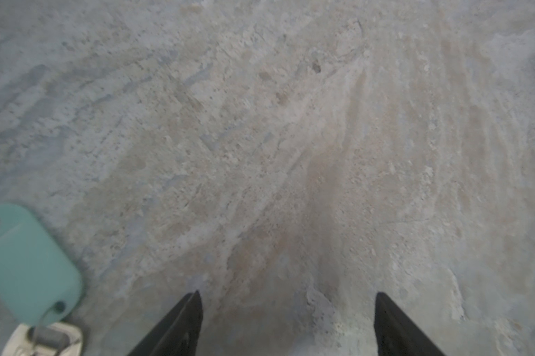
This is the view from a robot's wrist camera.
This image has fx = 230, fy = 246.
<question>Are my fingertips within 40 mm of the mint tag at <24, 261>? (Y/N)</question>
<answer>N</answer>
